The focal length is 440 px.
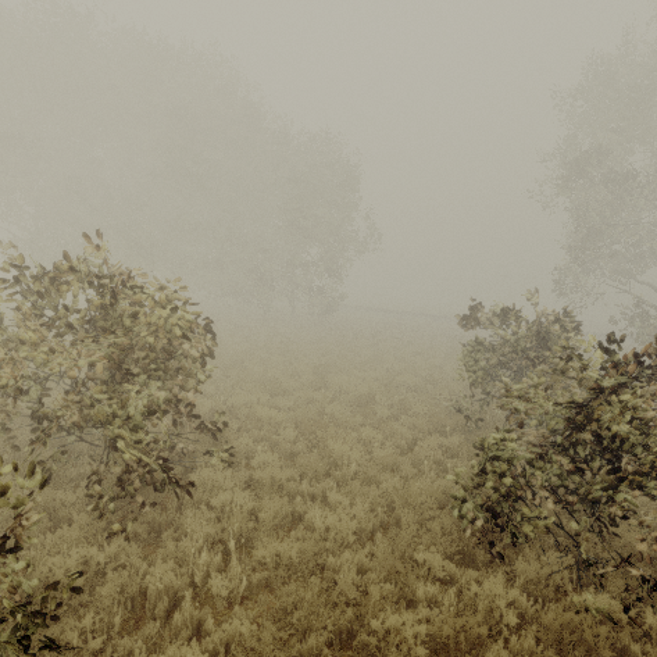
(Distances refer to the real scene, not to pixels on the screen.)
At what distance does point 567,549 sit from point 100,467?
21.8ft

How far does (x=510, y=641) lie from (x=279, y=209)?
2426cm

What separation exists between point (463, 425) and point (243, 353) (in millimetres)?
8400

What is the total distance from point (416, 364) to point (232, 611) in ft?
47.5

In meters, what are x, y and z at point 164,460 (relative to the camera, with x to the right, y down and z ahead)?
(-2.22, 1.80, 5.90)

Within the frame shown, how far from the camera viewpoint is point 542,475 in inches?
218

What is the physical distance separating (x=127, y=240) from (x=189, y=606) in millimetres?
26396

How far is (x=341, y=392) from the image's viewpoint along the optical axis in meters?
13.8

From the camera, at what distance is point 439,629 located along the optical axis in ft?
13.9

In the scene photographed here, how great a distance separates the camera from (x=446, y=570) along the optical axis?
5614mm

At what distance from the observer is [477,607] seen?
5001 millimetres

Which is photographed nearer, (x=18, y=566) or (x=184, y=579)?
(x=18, y=566)

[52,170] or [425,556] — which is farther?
[52,170]

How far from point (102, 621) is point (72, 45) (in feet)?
111

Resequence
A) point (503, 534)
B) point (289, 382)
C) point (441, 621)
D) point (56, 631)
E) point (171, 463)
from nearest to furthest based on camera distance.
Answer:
point (56, 631), point (441, 621), point (503, 534), point (171, 463), point (289, 382)

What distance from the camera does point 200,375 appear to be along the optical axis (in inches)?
261

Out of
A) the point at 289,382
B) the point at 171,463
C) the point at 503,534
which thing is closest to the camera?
the point at 503,534

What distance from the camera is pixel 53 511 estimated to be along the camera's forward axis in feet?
19.4

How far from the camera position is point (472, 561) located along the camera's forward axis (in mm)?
6032

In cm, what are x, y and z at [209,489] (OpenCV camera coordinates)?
(-186, 252, 677)

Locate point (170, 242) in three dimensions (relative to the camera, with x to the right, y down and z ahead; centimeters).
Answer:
(-1010, -540, 2851)

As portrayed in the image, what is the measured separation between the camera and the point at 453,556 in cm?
612

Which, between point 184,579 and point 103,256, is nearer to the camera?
point 184,579
